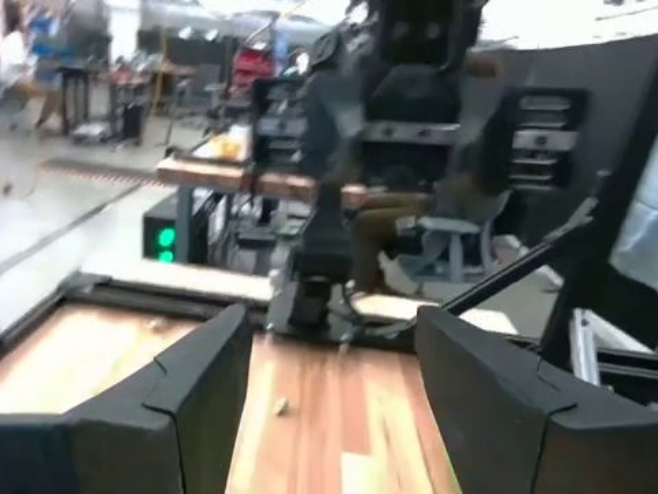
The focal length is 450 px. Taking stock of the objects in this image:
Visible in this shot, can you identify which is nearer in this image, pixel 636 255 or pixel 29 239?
pixel 636 255

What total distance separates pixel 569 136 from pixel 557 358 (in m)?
0.51

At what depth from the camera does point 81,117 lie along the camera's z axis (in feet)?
17.42

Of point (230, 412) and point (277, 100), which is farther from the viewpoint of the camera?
point (277, 100)

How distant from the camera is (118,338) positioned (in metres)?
0.58

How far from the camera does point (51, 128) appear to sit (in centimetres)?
536.5

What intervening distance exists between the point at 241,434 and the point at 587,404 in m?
0.46

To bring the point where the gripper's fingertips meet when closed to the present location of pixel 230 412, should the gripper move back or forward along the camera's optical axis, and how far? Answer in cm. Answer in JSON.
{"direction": "back", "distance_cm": 2.6}

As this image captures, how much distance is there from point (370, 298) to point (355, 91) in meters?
0.61

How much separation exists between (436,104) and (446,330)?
0.634 feet

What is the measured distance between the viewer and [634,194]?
0.58 m

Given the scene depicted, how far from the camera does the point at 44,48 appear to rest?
16.168ft

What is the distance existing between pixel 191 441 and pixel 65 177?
16.063 ft

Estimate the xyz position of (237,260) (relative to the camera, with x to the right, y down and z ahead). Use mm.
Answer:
(-543, 78, 2608)

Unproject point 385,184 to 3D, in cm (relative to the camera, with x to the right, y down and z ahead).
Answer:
(3.4, -3.8, 27.7)

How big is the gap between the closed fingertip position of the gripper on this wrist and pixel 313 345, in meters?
0.55

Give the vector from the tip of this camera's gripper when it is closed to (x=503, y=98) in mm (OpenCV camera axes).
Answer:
(88, -97, 127)

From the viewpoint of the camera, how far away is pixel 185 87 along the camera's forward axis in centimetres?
520.2

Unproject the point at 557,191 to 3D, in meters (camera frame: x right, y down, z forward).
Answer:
(0.128, -0.031, 0.257)

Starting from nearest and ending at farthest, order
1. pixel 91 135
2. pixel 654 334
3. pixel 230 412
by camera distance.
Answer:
pixel 230 412, pixel 654 334, pixel 91 135

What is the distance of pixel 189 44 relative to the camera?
16.460 ft

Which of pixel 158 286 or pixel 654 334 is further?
pixel 654 334

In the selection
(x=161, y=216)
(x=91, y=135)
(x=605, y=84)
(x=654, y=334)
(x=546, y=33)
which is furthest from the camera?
(x=91, y=135)

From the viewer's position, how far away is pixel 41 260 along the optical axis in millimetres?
2570

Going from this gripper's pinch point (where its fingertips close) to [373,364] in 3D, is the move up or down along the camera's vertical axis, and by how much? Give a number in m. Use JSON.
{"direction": "down", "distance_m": 0.145}

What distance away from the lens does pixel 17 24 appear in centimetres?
473.8

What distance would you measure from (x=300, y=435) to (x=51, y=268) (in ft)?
8.40
